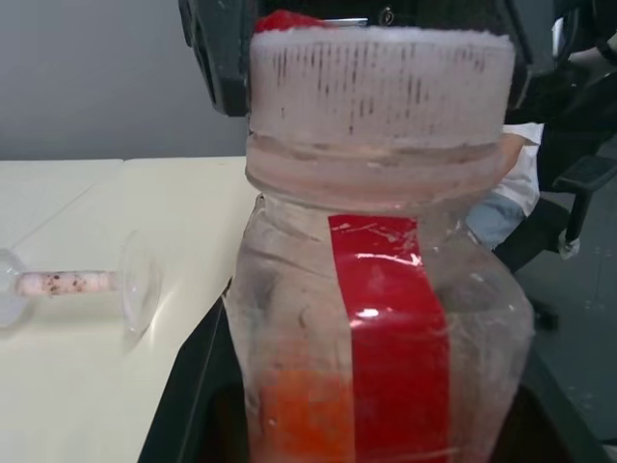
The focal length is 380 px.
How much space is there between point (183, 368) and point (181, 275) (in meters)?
0.27

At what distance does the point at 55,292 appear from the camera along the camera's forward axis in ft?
0.80

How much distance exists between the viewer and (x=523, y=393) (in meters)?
0.06

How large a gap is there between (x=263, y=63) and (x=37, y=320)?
11.98 inches

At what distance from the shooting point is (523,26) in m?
0.07

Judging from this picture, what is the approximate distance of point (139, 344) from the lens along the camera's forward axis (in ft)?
0.85

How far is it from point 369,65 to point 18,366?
0.29m

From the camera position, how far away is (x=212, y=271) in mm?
329

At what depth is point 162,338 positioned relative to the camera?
26.3 centimetres

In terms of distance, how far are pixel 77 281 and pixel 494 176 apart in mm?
257

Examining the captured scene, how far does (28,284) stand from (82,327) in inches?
1.97

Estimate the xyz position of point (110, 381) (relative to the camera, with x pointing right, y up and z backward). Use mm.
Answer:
(-122, -92, -232)

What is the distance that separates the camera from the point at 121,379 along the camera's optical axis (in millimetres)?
234

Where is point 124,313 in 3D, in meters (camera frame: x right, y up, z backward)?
(-0.137, -0.061, -0.283)

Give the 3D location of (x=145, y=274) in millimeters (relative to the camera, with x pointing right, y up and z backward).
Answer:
(-140, -36, -324)

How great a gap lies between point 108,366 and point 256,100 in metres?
0.24

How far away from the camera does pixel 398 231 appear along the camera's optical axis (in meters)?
0.06

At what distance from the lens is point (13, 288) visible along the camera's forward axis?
241mm
